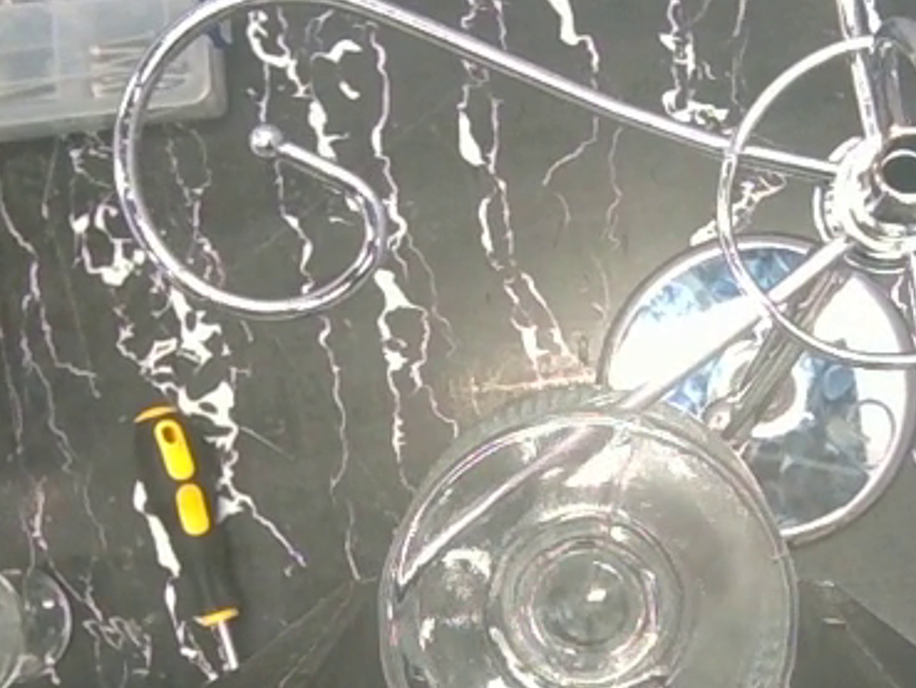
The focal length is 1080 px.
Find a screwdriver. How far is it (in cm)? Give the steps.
Location: (172, 455)
Edge pixels: (164, 404), (206, 624)
Apparent size = √((206 - 164)² + (624 - 404)²) = 224 px
Physical size ≈ 10.3 cm
Distance = focal length · physical size / apparent size = 1080 · 10.3 / 224 = 49.7 cm
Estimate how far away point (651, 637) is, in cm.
14.2
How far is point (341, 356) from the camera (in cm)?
51.4
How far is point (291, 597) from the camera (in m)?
0.51
